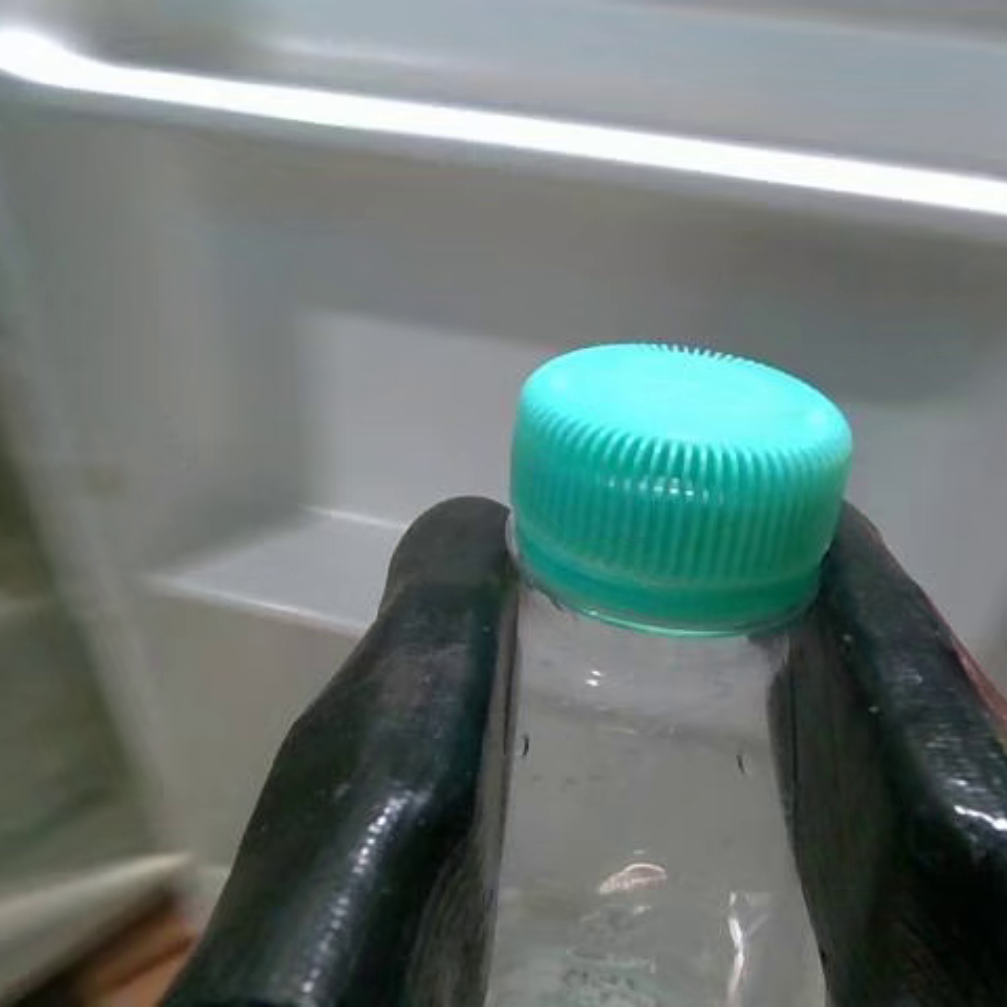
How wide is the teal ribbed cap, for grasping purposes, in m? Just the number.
0.029
